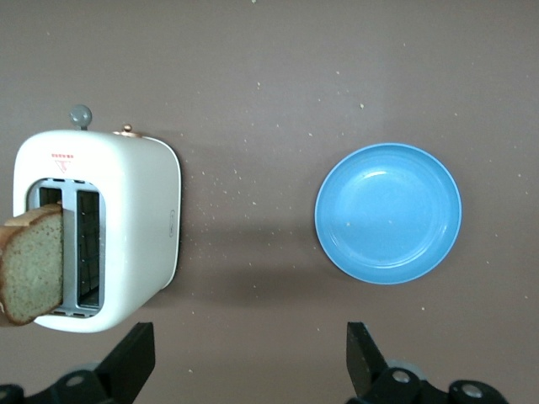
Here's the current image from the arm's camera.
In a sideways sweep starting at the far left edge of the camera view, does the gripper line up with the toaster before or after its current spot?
Before.
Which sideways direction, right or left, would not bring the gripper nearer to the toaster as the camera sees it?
Right.
